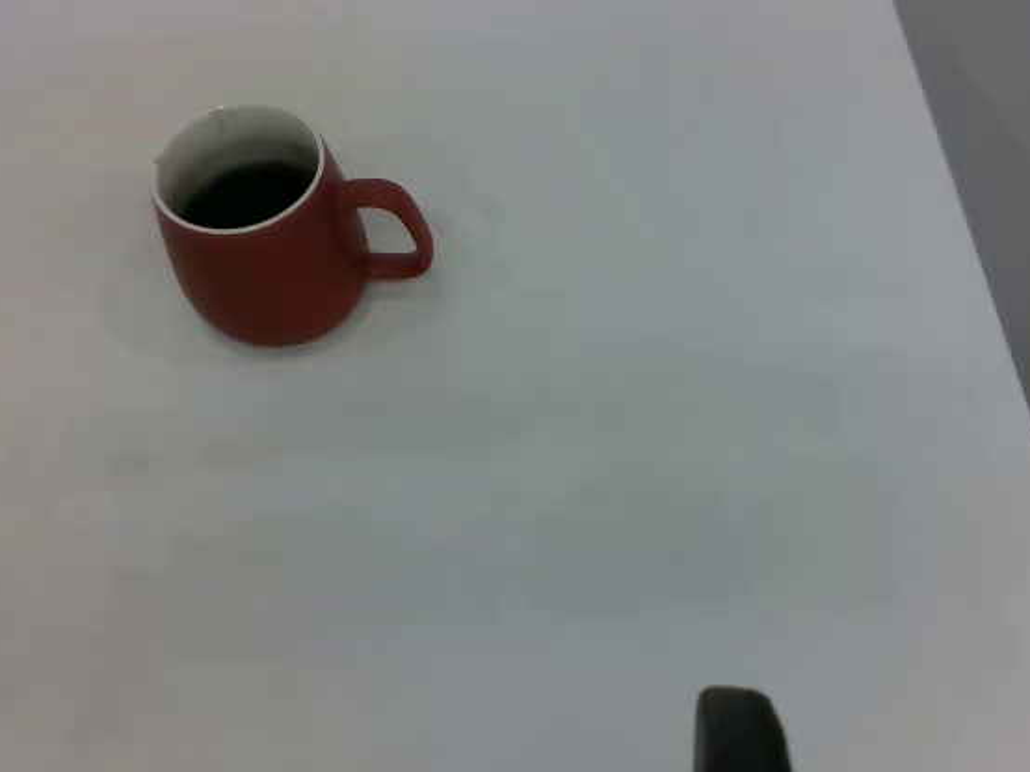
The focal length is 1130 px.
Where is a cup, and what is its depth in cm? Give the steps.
Pixel: (276, 279)
Opposite edges: (215, 110), (342, 318)
Apparent size = sqrt((342 - 215)^2 + (318 - 110)^2) = 244 px
True size: about 11.8 cm
Depth = focal length * true size / apparent size = 1130 * 11.8 / 244 = 54.6 cm
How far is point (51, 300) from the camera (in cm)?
59.0
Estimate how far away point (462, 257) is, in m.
0.600
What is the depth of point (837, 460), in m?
0.537
